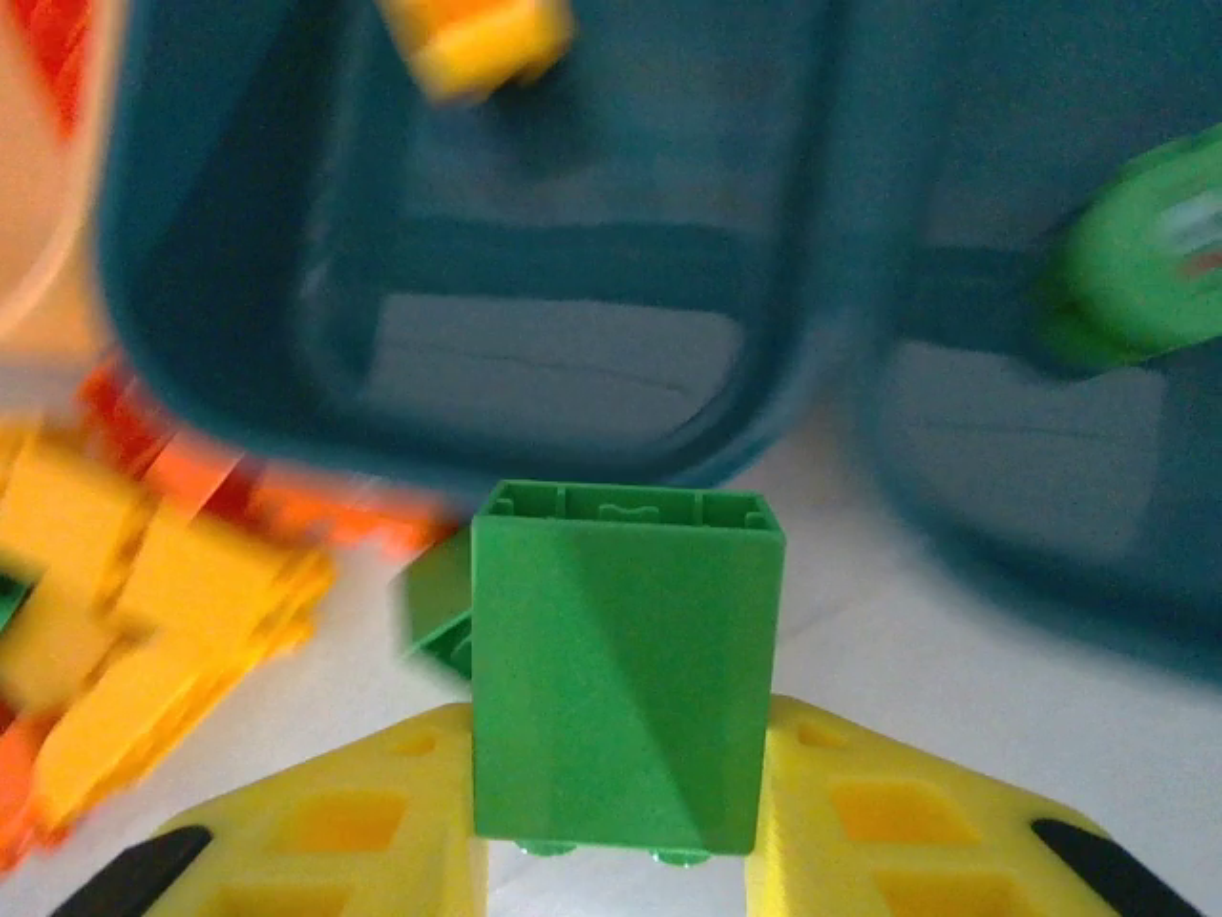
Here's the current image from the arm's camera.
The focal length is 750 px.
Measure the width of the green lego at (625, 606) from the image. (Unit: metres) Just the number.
0.030
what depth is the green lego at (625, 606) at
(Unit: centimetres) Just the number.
7.5
